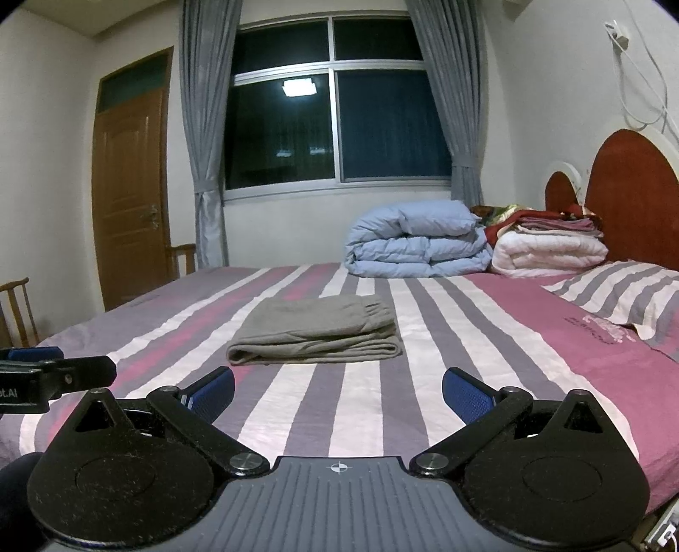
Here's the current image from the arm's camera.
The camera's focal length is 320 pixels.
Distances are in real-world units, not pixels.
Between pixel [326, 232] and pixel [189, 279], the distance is 0.93 m.
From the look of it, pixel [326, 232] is 1.94 m from the camera.
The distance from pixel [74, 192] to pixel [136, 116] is 0.77 m.
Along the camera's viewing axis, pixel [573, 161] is 1.09 m out.
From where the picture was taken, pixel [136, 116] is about 1.76 m away.
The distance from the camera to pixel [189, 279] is 1.30 m.
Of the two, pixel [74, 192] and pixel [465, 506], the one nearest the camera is pixel [465, 506].
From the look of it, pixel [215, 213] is 1.86 m from the camera.
